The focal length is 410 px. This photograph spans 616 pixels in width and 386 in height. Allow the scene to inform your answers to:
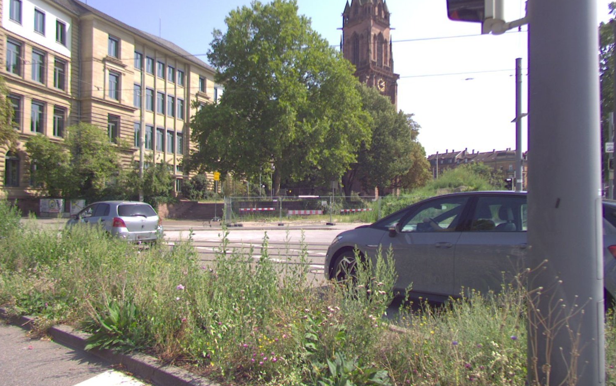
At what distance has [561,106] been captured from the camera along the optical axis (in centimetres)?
208

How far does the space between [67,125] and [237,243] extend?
3332cm

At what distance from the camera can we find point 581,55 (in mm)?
2005

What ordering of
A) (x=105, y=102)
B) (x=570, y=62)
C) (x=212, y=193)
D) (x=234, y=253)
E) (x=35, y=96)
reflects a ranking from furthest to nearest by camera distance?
(x=212, y=193) > (x=105, y=102) > (x=35, y=96) > (x=234, y=253) > (x=570, y=62)

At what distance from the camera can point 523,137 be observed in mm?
16875

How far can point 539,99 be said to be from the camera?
7.42ft

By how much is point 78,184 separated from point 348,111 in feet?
83.5

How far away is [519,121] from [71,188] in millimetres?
32256

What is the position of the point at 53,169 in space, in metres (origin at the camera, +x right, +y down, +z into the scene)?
(-21.69, -1.90, 35.26)

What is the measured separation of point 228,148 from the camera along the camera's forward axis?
36451 millimetres

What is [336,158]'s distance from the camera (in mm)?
38282

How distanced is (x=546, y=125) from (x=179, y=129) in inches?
2170

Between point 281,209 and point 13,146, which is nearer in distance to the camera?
point 13,146

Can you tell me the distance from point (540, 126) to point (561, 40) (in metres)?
0.44

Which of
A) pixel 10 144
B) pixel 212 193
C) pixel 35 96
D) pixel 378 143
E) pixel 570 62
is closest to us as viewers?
pixel 570 62

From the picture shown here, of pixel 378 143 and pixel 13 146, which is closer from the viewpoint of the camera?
pixel 13 146

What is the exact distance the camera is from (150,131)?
163 ft

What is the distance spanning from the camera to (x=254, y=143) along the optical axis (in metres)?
38.0

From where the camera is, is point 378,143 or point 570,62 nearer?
point 570,62

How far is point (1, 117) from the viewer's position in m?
27.7

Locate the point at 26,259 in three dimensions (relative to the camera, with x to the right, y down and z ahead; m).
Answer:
(-4.94, 1.13, 7.28)

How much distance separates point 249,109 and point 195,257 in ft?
95.6

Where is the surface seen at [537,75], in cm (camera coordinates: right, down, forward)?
(125, -62, 225)
